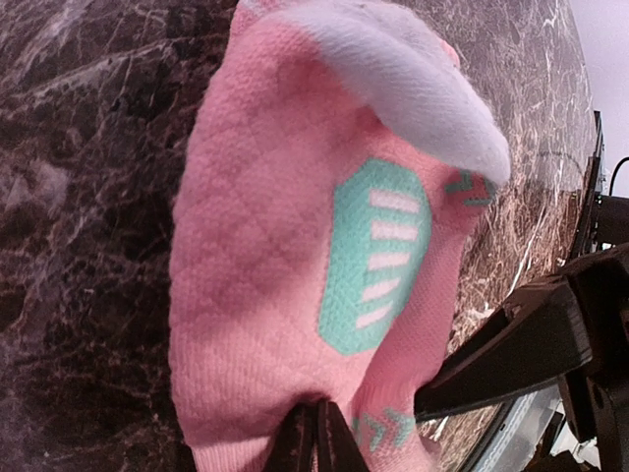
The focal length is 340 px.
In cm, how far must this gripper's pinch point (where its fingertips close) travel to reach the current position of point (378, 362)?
2.8

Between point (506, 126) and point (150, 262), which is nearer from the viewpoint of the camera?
point (150, 262)

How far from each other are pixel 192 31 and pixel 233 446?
0.101 metres

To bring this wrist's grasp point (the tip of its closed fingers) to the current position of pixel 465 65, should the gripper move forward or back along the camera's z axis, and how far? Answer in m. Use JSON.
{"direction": "forward", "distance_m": 0.031}

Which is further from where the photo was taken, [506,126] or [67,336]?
[506,126]

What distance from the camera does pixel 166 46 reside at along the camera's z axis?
6.1 centimetres

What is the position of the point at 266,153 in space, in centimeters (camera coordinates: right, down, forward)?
(-0.8, -1.7, 6.7)

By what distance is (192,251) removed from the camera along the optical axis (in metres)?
0.064

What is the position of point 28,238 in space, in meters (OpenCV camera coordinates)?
(-0.055, 0.000, 0.051)

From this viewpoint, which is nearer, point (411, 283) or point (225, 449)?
point (225, 449)

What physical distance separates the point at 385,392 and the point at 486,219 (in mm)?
98

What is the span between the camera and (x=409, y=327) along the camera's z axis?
0.107 m

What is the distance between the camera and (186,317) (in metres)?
0.066

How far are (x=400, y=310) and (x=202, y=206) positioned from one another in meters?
0.073

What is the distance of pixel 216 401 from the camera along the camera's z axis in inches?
2.74

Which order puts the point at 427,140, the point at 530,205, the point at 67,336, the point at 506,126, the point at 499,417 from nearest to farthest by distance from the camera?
the point at 67,336, the point at 427,140, the point at 506,126, the point at 530,205, the point at 499,417

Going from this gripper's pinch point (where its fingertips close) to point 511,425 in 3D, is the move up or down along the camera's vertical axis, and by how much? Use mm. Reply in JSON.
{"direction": "down", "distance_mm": 137}

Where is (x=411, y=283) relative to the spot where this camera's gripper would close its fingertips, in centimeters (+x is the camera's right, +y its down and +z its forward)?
(3.2, -3.9, 1.4)

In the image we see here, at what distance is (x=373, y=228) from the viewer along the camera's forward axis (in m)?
0.085

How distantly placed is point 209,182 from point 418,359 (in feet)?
0.283

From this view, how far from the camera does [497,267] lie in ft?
0.542

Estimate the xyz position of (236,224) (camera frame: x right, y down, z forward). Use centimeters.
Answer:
(-1.4, -0.2, 6.5)

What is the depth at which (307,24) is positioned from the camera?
0.063 m

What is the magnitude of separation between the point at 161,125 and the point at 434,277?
94 millimetres

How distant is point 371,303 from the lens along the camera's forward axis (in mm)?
91

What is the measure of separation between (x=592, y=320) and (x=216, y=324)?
104 millimetres

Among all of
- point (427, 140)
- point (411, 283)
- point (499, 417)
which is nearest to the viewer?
point (427, 140)
